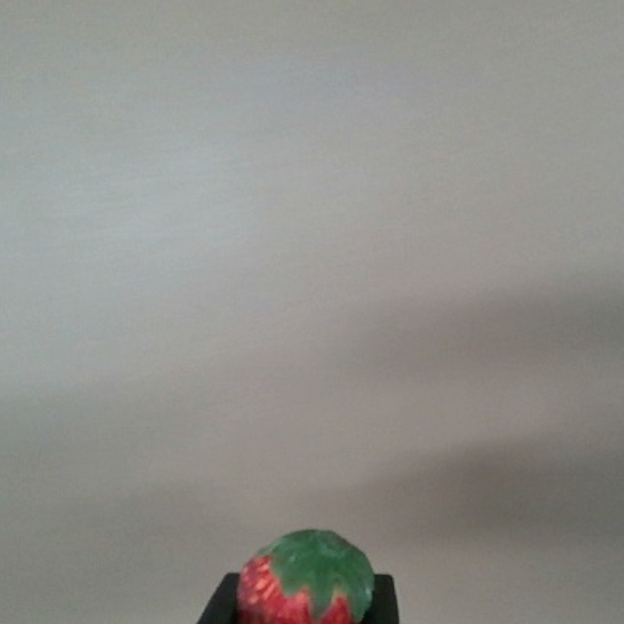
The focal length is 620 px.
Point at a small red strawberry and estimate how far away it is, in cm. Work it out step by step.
Position in the image: (305, 589)
Endpoints: (238, 606), (367, 606)
Size in pixels = 367 - 238 = 129 px
Actual size ≈ 2.8 cm
Depth = focal length · actual size / size in pixels = 620 · 2.8 / 129 = 13.5 cm
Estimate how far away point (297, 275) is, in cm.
24.1
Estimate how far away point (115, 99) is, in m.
0.231
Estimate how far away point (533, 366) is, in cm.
24.3
